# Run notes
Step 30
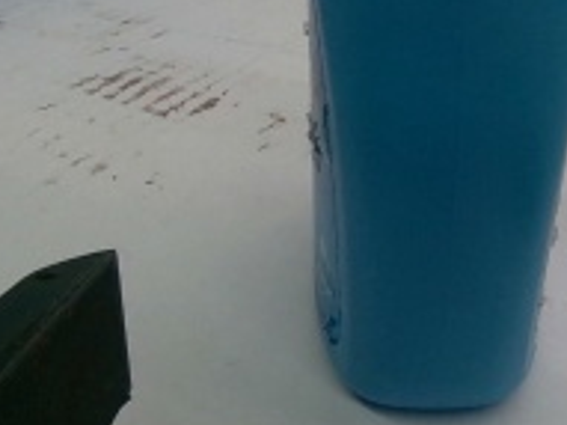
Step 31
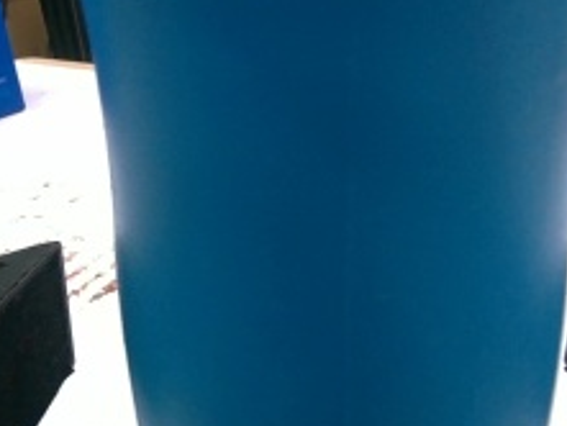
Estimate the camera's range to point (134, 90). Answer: 1.7 inches
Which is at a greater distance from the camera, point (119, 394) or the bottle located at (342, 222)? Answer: point (119, 394)
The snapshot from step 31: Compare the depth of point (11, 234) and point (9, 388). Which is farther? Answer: point (11, 234)
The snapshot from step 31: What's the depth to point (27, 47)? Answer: 83.2 inches
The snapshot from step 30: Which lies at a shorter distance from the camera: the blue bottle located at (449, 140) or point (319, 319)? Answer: the blue bottle located at (449, 140)
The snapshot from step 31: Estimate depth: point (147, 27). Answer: 1.5 inches
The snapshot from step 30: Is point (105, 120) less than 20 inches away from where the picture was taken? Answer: yes
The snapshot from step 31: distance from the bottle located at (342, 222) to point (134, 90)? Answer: 0.7 inches
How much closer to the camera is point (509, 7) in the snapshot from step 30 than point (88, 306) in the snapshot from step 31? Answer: 4.9 inches
